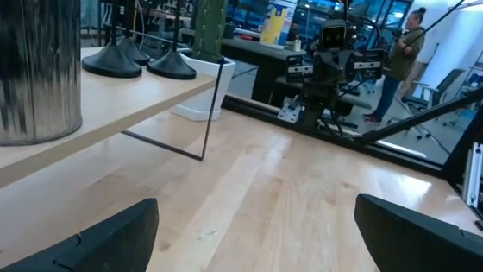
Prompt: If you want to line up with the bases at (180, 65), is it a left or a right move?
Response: Left.

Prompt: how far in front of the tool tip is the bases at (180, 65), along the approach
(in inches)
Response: 12.0 in.

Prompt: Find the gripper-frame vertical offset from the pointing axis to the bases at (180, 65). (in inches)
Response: Up 1.7 in.

